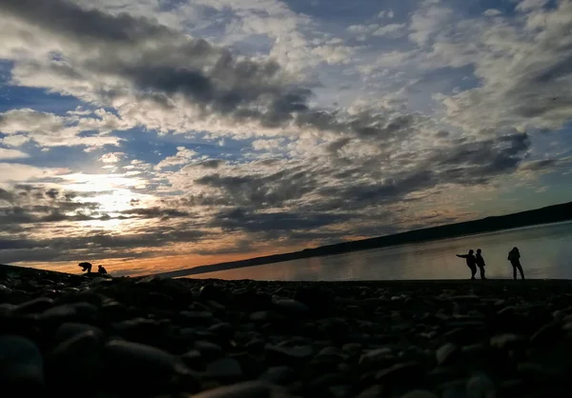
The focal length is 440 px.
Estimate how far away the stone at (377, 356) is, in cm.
364.3
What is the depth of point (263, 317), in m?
5.27
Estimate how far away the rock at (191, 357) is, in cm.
342.4
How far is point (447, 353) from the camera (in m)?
3.56
